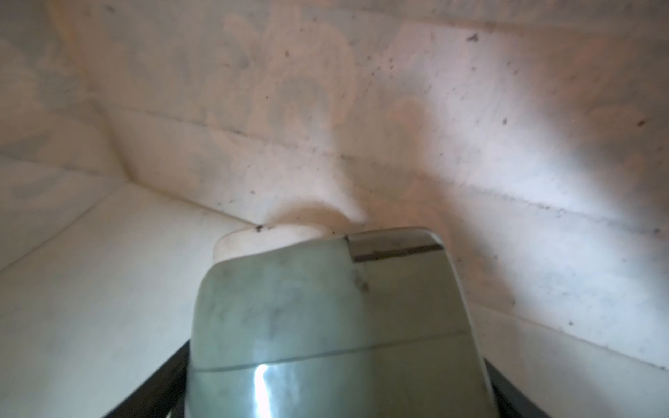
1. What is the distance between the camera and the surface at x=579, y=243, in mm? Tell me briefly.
From the lens, the surface at x=579, y=243 is about 89 millimetres away.
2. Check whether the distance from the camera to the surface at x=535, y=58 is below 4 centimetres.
nope
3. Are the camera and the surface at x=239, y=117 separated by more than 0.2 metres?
nope
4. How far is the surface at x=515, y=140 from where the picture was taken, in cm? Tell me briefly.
In camera coordinates, the surface at x=515, y=140 has a depth of 7.9 centimetres.
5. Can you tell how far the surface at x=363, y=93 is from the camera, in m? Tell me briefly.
The z-distance from the camera to the surface at x=363, y=93 is 0.087 metres.
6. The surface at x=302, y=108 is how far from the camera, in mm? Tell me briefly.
The range from the camera to the surface at x=302, y=108 is 96 millimetres.
